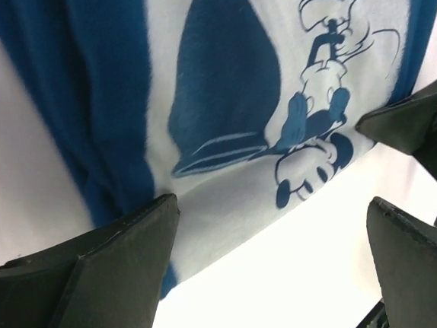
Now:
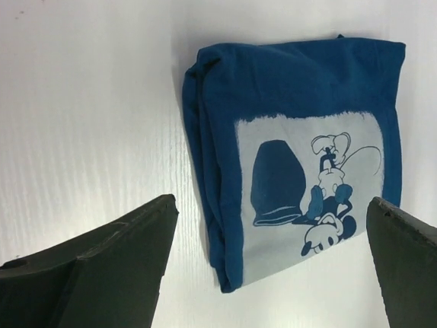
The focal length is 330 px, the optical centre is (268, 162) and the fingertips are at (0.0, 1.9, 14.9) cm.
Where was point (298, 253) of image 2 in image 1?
[270, 205]
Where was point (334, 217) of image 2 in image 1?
[318, 138]
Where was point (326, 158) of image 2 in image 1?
[324, 42]
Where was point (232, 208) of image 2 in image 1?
[125, 147]
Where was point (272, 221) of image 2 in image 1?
[208, 161]
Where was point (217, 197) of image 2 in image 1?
[85, 127]
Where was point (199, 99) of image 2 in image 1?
out of view
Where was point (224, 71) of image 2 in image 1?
out of view
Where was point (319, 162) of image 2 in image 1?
[310, 48]
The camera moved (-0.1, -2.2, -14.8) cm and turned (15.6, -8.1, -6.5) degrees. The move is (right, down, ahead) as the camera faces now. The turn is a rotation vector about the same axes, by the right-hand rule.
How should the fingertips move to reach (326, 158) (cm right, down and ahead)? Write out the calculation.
Same point in image 1: (324, 42)
Lens distortion: small
With the camera's turn undone = (324, 42) rotated by (-15.6, 8.1, 6.5) degrees = (377, 144)
Disparity in x = 377 - 326 = 51 px
Pixels from centre = 377 - 268 = 109 px
Depth = (focal length * move right - pixels from centre * move ahead) / disparity = (330 * (-0.1) - 109 * (-14.8)) / 51 = (-33 - (-1613.2)) / 51 = 1580.2 / 51 = 31.0 cm
Right of the camera = (x - centre x) * depth / focal length = (326 - 268) * 31.0 / 330 = 5.4 cm
Down from the camera = (y - centre y) * depth / focal length = (158 - 162) * 31.0 / 330 = -0.4 cm
Offset = (right, down, depth) - fingertips = (5.4, -0.4, 31.0) - (0.0, 1.9, 14.9) = (5.4, -2.3, 16.1) cm
Between the fingers? no
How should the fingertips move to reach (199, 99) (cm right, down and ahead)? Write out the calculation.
Same point in image 1: out of view, so can't triangulate
Estimated depth ≈ 24.5 cm
Right of the camera = (x - centre x) * depth / focal length = (199 - 268) * 24.5 / 330 = -5.1 cm
Down from the camera = (y - centre y) * depth / focal length = (99 - 162) * 24.5 / 330 = -4.7 cm
Offset = (right, down, depth) - fingertips = (-5.1, -4.7, 24.5) - (0.0, 1.9, 14.9) = (-5.1, -6.6, 9.6) cm
Between the fingers? no
